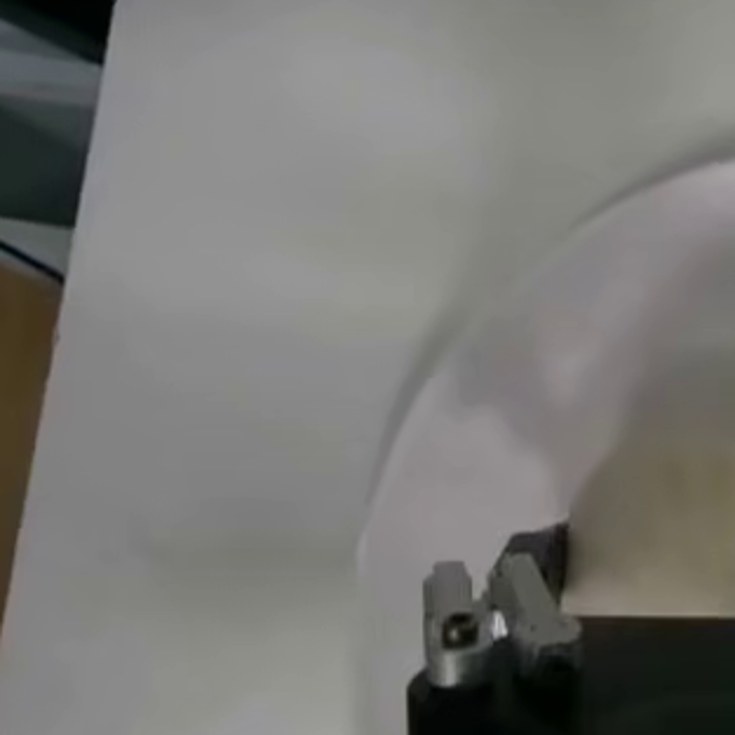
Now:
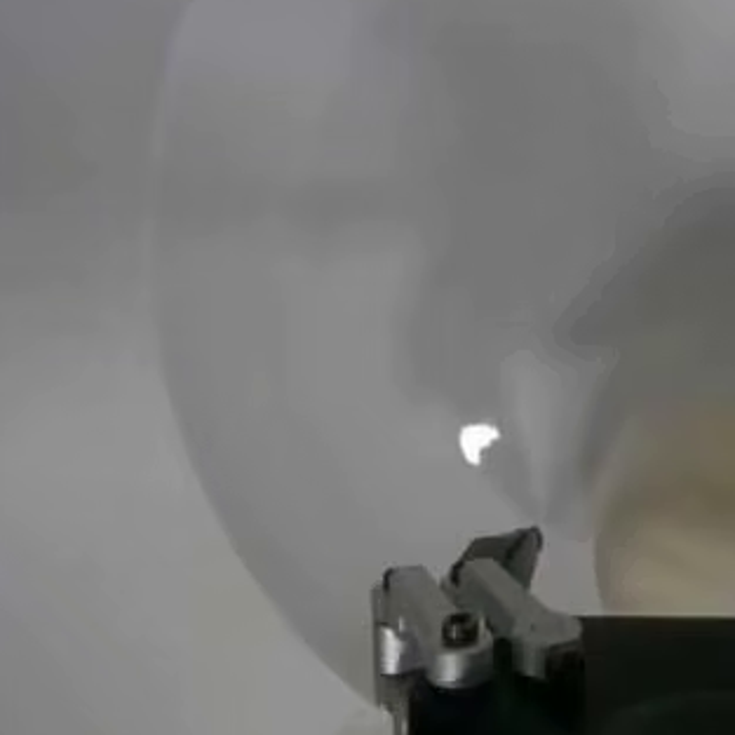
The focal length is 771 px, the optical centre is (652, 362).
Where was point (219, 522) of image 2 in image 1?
out of view
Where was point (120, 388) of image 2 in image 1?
[296, 702]
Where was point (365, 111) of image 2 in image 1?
[535, 479]
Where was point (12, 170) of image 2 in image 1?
[233, 508]
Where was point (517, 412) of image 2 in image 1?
out of view
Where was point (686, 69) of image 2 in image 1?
out of view
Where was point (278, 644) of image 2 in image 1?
out of view
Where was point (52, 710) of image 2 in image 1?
out of view
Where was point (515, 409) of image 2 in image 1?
out of view
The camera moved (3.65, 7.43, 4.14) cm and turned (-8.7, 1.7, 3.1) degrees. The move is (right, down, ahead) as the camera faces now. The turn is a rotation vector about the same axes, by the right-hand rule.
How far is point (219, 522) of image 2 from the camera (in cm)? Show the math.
In image 1: out of view, so can't triangulate
Depth: about 23.1 cm
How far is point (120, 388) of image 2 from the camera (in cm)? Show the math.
In image 1: (296, 702)
Lens distortion: small
With the camera's turn undone = (296, 702) rotated by (8.7, -1.7, -3.1) degrees = (303, 592)
Shift in y = 592 - 388 = 204 px
Pixels from centre = 592 - 362 = 230 px
Depth = (focal length * move down - pixels from centre * move ahead) / shift = (771 * 7.43 - 230 * 4.14) / 204 = (5728.53 - 952.2) / 204 = 4776.33 / 204 = 23.4 cm
